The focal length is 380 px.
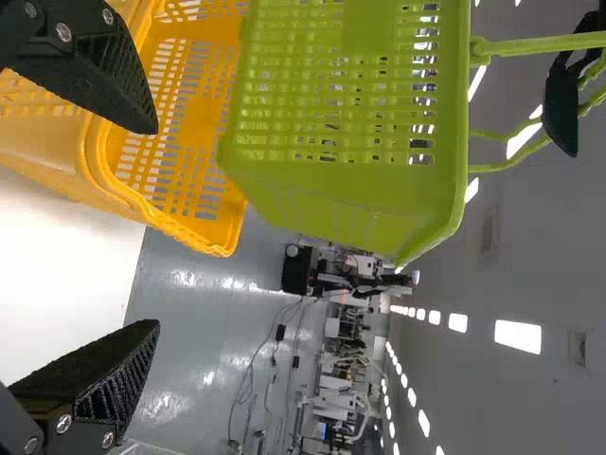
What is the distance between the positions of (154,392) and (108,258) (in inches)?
71.70

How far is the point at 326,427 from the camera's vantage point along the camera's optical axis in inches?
322.25

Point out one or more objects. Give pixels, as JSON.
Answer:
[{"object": "green basket", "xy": [349, 104]}]

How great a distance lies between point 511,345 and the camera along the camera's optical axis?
4.108 metres

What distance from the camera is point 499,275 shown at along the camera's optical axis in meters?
4.787

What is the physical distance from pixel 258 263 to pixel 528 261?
2896mm

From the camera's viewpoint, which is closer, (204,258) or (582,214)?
(204,258)

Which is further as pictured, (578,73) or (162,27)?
(162,27)

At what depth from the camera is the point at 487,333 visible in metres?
4.933

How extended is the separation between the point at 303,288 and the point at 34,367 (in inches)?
158.02

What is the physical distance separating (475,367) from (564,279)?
8.049 feet

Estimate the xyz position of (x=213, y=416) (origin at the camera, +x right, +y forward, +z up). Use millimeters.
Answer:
(-731, 2894, -1497)

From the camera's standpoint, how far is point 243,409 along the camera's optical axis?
3655mm

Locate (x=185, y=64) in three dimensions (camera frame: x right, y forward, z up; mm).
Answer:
(-173, 525, 228)

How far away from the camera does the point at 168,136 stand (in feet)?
1.649

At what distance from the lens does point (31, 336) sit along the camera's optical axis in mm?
424

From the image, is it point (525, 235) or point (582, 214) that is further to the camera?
point (525, 235)

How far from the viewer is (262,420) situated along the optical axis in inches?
174.31
